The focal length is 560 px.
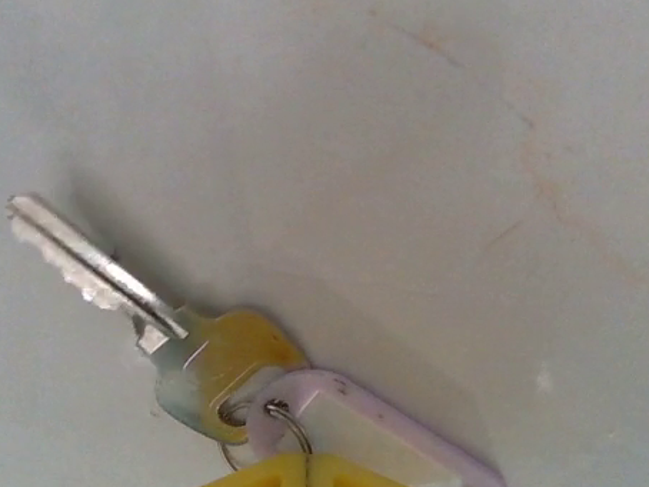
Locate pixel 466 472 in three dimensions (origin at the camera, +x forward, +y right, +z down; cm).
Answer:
(9.0, 2.3, 3.7)

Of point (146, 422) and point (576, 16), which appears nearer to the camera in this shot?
point (576, 16)

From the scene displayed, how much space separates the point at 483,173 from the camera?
0.079 m

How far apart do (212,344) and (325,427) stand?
0.023 meters

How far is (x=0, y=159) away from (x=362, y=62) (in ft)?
0.187

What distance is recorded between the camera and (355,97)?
78mm

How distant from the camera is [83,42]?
8.0 centimetres

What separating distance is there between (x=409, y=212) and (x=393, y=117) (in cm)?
1.3

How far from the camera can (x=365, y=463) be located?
3.56 inches

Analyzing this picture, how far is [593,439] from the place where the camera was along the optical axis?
0.089 m

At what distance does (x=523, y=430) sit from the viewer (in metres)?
0.090

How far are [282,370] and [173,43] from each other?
2.01 inches

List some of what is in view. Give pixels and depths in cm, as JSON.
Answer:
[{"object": "key", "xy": [155, 314], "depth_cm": 8.8}]

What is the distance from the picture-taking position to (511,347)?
0.086 meters

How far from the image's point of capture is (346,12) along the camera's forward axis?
75 mm

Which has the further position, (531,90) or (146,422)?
(146,422)

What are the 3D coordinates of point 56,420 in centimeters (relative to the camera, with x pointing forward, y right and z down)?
(9.9, -4.9, 3.3)
